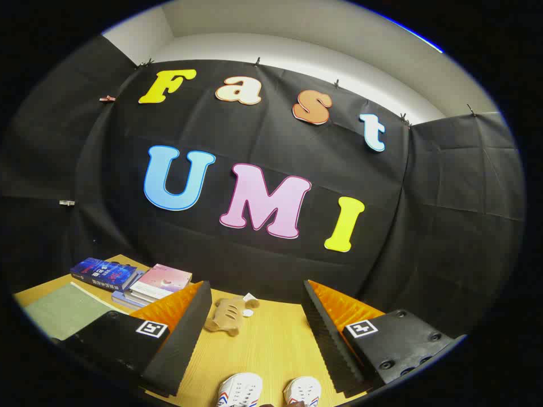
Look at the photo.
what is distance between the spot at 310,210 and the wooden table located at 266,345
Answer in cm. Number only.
68.2

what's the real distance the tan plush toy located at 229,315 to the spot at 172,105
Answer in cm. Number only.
116.6

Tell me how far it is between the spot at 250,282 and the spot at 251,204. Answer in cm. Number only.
43.5

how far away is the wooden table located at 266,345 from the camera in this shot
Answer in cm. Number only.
40.9

